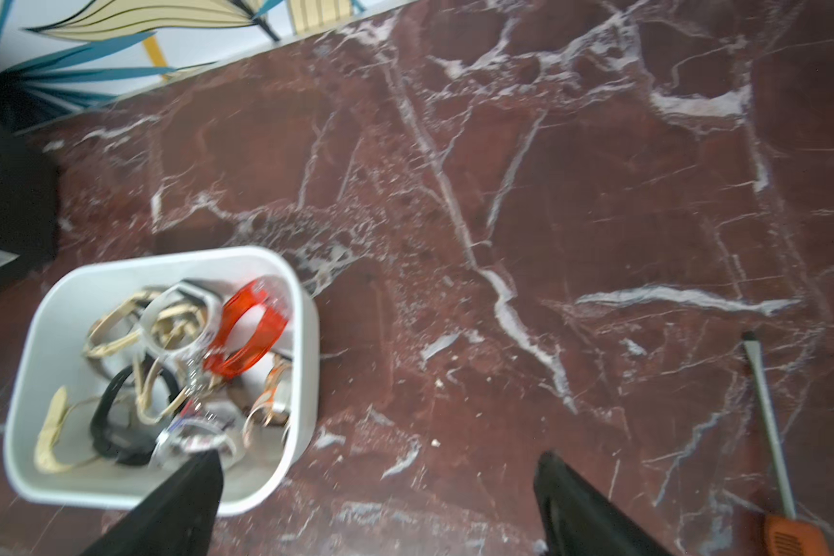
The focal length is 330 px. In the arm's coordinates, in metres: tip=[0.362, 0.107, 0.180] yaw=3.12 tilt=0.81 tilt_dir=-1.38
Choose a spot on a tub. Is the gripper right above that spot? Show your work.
Tub: pixel (157, 260)
Spot straight below the gripper: (420, 427)
Error right in the image ≈ -0.198 m
Error up in the image ≈ 0.116 m
Image right, in the arm's axes = (cos(yaw), sin(yaw)) = (cos(3.12), sin(3.12)) = (-1.000, 0.022)
Image up, in the arm's axes = (-sin(yaw), cos(yaw)) = (-0.022, -1.000)
Move = error right × image right + error up × image up = -0.198 × (-1.000, 0.022) + 0.116 × (-0.022, -1.000) = (0.195, -0.120) m
Target = tip + move = (0.362, 0.107) + (0.195, -0.120) = (0.557, -0.013) m
Distance to move = √(0.195² + (-0.120)²) = 0.229 m
Lined up (within 0.02 m)? 0.229 ≥ 0.02, so no
